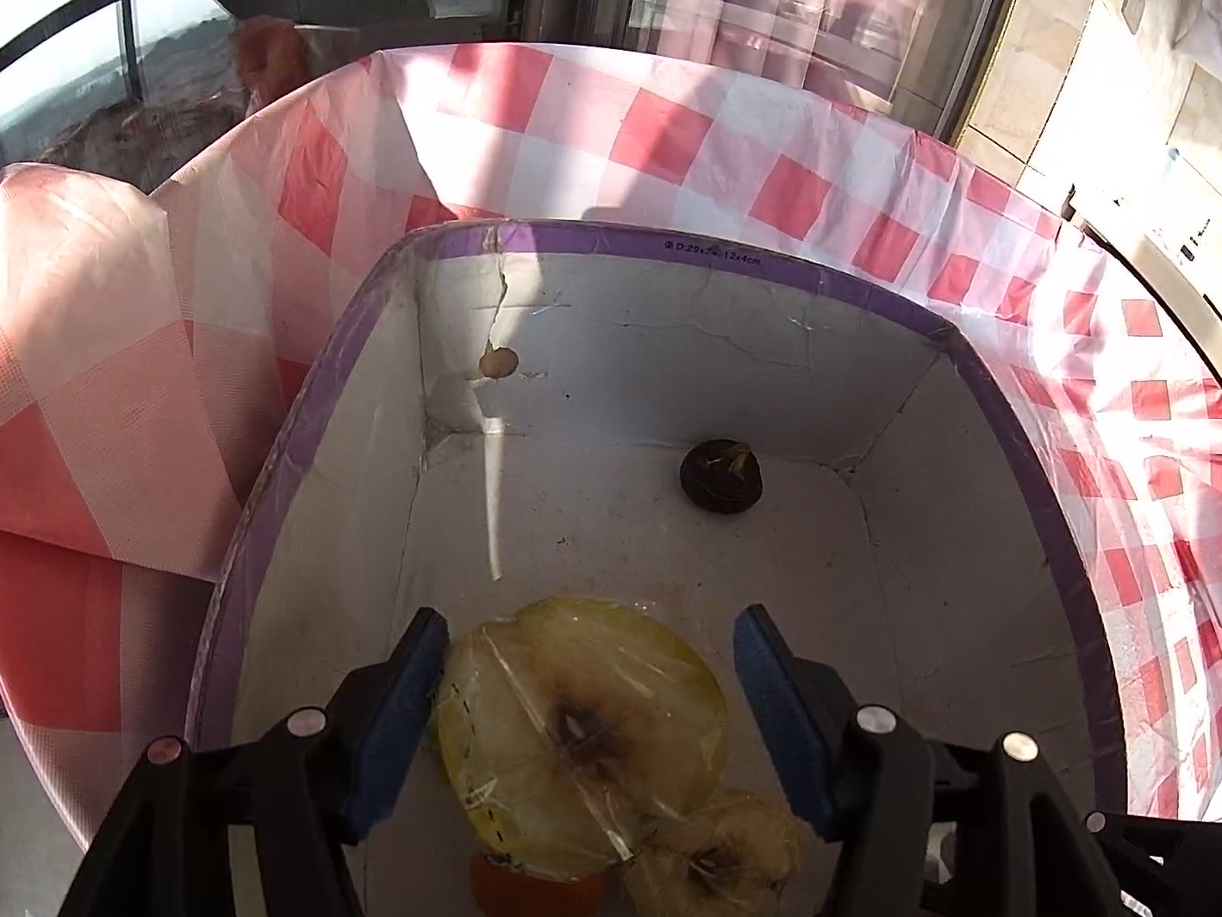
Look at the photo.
- Tell me how wide the dark fruit at x=722, y=479 is. Answer in centimetres.
- The estimated width of the dark fruit at x=722, y=479 is 4.0 centimeters.
- The dark fruit at x=722, y=479 or the red-and-white checked cloth, farther from camera?
- Ranking the dark fruit at x=722, y=479 and the red-and-white checked cloth by depth, the farther comes out as the dark fruit.
